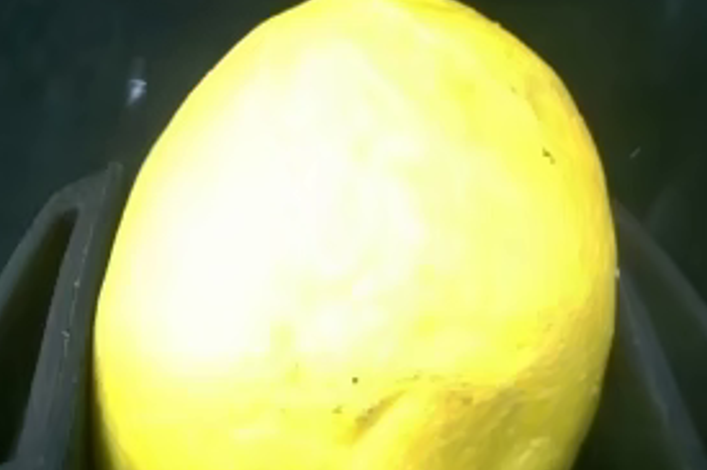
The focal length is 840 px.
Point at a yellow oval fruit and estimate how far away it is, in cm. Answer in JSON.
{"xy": [353, 340], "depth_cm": 9.0}
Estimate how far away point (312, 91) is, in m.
0.100
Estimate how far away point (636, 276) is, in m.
0.111
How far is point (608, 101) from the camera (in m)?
0.142
